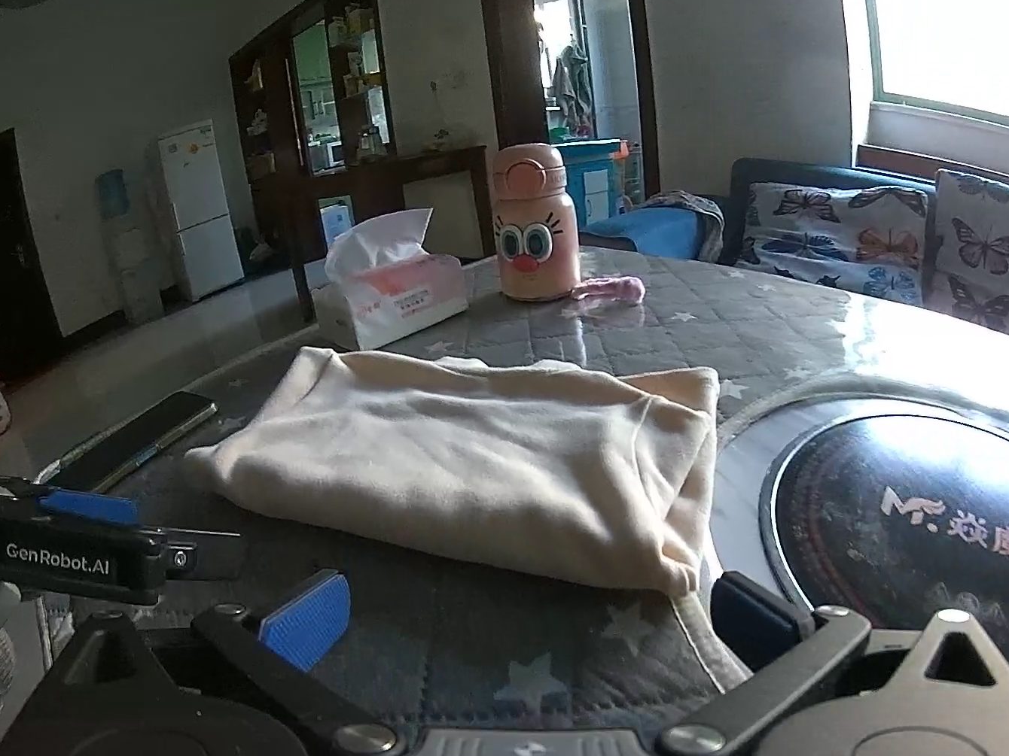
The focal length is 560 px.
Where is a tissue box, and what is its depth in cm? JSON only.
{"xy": [380, 305], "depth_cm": 46.0}
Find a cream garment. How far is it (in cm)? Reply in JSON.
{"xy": [548, 467], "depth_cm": 26.0}
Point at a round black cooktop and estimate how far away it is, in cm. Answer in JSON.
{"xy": [899, 518], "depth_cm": 23.4}
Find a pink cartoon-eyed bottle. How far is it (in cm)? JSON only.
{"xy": [535, 213], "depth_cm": 48.9}
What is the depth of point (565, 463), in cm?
26.1
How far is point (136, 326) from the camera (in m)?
3.63
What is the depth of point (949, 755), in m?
0.04
